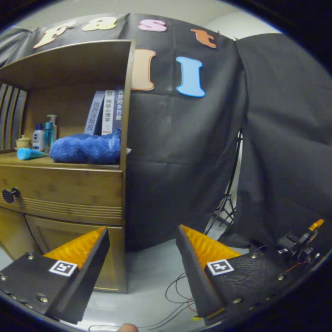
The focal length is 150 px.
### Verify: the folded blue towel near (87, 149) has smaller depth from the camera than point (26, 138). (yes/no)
Yes

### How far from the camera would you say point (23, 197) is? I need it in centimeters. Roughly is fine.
23 centimeters

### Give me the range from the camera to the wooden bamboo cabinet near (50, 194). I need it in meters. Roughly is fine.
0.26 meters

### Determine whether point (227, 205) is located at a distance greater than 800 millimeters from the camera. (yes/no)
Yes

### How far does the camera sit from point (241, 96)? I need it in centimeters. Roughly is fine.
78 centimeters

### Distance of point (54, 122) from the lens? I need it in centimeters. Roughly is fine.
52 centimeters

